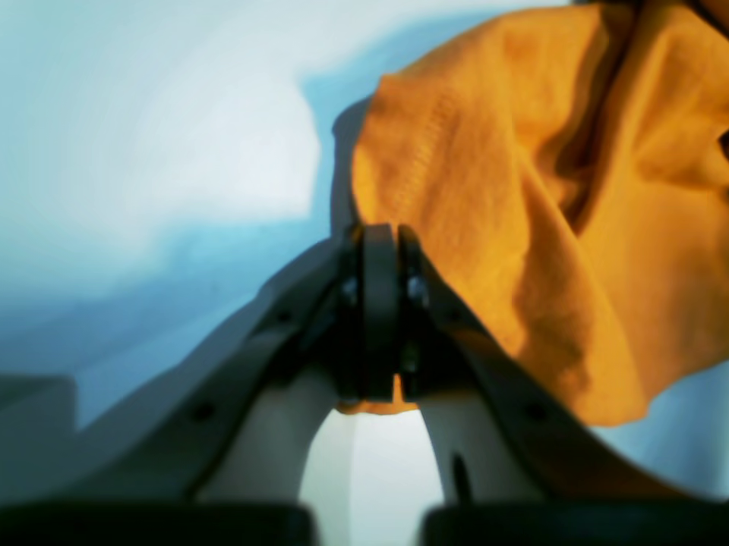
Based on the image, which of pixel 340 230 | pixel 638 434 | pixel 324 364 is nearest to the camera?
pixel 324 364

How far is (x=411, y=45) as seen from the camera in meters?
0.139

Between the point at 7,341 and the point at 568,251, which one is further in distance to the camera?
the point at 568,251

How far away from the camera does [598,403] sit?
0.526 ft

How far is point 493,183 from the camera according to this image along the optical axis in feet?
0.432

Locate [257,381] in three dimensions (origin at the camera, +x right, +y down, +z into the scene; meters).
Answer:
(-0.018, 0.018, 0.069)

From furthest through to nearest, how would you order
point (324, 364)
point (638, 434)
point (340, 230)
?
point (638, 434)
point (340, 230)
point (324, 364)

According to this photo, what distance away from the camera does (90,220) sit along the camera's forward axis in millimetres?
104

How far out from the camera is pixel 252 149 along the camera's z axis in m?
0.119

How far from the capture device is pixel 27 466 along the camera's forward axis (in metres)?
0.100

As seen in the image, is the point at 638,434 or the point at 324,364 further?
the point at 638,434

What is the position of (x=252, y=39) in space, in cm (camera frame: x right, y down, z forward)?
(-3.2, -6.6, 11.8)

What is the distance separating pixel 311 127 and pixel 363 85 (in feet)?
0.076

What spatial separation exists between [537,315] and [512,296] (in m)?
0.013

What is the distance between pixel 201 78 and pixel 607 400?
18.3 centimetres

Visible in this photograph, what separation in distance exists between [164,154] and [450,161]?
0.268 feet

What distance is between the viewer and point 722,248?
8.37 inches

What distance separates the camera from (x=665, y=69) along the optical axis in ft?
0.548

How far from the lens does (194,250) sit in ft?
0.373

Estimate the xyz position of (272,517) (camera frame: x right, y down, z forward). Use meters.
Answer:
(-0.009, 0.023, 0.039)

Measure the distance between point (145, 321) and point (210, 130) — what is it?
0.179 feet

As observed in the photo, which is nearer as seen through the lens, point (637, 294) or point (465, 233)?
point (465, 233)
